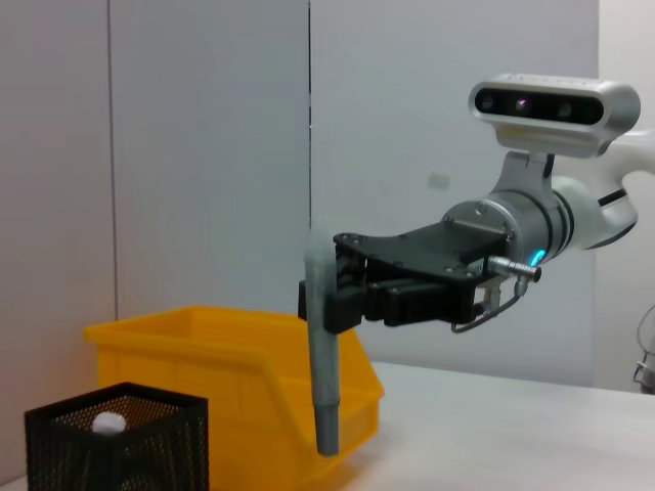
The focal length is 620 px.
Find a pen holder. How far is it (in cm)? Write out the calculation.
Location: (118, 451)
Edges: (26, 436), (208, 436)
Span in the image = 208 - 26 = 182 px
True span ≈ 9.7 cm
Distance = focal length · true span / span in the image = 620 · 9.7 / 182 = 33.0 cm
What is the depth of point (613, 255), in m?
2.272
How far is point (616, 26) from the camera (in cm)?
216.2
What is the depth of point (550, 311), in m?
0.839
